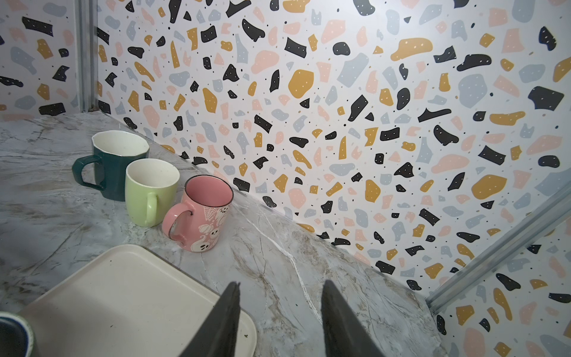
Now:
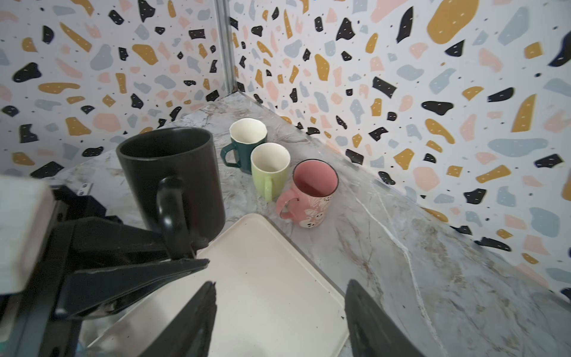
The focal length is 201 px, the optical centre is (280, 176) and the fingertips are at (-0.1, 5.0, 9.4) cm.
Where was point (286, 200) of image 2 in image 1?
[178, 214]
